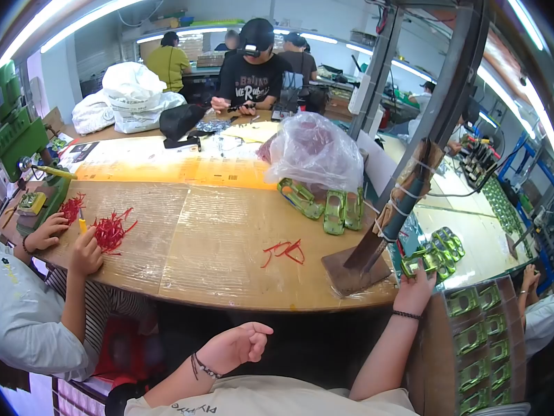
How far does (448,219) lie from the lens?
2.037 ft

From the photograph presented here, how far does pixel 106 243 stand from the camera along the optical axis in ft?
1.279

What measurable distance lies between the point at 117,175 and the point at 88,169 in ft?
0.635

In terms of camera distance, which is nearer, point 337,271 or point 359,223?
point 337,271

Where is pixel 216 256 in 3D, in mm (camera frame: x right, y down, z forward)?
(-126, 101, 426)

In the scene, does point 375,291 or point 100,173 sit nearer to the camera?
point 375,291

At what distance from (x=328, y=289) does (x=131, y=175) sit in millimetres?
644

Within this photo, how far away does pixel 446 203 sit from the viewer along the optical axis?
0.680 meters

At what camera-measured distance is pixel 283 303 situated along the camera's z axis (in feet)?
1.239

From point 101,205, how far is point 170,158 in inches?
10.79

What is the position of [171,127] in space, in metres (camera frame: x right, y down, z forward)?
(-0.383, -0.297, 0.672)

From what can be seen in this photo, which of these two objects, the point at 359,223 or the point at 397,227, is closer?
the point at 397,227

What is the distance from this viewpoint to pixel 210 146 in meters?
0.691

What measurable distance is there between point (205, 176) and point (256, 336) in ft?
1.444

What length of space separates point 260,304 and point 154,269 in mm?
233

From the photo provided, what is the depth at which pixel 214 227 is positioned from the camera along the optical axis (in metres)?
0.474

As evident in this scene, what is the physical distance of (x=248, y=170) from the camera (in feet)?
2.045

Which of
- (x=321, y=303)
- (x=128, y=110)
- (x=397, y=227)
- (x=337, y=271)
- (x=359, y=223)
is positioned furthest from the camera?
(x=128, y=110)

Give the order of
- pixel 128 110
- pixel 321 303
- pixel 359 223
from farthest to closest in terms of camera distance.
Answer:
pixel 128 110 → pixel 359 223 → pixel 321 303

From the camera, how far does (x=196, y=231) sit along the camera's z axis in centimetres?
45.9

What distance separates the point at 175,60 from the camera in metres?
1.497

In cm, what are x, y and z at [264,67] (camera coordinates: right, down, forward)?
(-6.4, -75.8, 97.0)

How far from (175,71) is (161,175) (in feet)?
5.595
